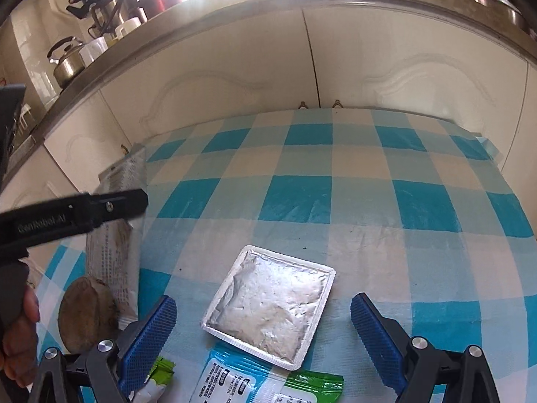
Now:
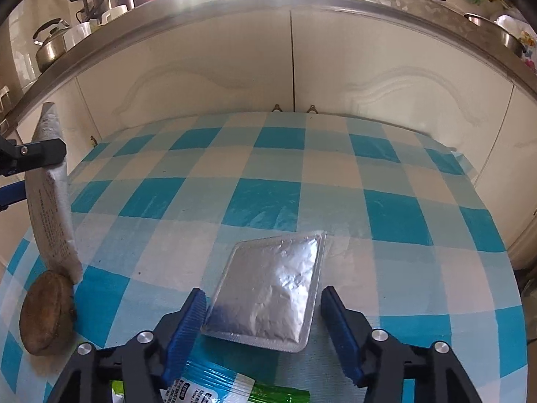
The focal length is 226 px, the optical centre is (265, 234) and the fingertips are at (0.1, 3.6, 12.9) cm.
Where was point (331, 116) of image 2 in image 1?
[357, 109]
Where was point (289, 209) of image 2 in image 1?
[321, 203]
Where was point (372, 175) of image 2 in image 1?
[400, 165]
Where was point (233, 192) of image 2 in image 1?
[267, 189]
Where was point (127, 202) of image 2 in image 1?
[164, 204]
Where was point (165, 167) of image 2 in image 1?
[199, 170]
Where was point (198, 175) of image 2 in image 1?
[232, 175]
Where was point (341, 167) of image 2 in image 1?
[369, 159]
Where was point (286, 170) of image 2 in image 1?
[317, 165]
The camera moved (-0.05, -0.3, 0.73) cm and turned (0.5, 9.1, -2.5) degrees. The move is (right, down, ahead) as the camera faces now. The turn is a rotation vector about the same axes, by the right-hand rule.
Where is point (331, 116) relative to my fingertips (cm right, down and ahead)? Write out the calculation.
In image 1: (357, 109)
Lens distortion: too large to triangulate
Depth by eye ≈ 27.5 cm
Right of the camera ≈ 9.3 cm
Down from the camera ≈ -16.6 cm
From the fingertips = (right, down, depth) − fingertips = (9.3, -16.6, 27.5) − (0.1, 3.6, 12.9) = (9.2, -20.2, 14.6) cm
Is that point where the fingertips would close? no
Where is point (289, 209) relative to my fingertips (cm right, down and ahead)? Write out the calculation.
In image 1: (321, 203)
Lens distortion: small
Without the rotation = (321, 203) rotated by (-0.5, -9.1, 2.5) degrees = (285, 207)
Shift in x = 285 − 289 = -4 px, too small to triangulate
Depth by eye ≈ 16.9 cm
Right of the camera = (x − centre x) × depth ÷ focal length = (289 − 265) × 16.9 ÷ 226 = 1.8 cm
Down from the camera = (y − centre y) × depth ÷ focal length = (209 − 234) × 16.9 ÷ 226 = -1.9 cm
From the fingertips = (right, down, depth) − fingertips = (1.8, -1.9, 16.9) − (0.1, 3.6, 12.9) = (1.7, -5.5, 4.0) cm
Is that point where the fingertips would close? no
